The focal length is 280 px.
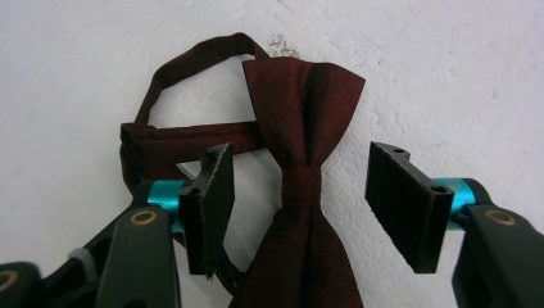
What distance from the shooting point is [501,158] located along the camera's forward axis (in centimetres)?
13.5

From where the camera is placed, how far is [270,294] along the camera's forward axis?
0.08 metres

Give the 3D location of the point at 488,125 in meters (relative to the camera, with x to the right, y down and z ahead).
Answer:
(0.109, -0.014, 0.139)

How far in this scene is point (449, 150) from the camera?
135 mm

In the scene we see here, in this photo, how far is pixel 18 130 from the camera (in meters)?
0.14

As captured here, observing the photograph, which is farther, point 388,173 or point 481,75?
point 481,75

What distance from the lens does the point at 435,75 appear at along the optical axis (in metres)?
0.14

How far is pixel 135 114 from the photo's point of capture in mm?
137

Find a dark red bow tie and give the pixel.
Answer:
(302,128)

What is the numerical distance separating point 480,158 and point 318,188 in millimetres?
92

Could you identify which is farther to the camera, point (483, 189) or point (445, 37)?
point (445, 37)

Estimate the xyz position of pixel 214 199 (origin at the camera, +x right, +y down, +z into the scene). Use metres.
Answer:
(-0.016, 0.013, 0.077)

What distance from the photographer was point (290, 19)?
0.15 metres

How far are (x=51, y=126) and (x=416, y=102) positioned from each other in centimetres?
18.1

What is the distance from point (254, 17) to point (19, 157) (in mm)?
136

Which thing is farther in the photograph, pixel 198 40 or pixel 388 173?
pixel 198 40

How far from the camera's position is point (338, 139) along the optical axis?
0.351ft

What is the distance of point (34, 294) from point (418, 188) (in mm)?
83
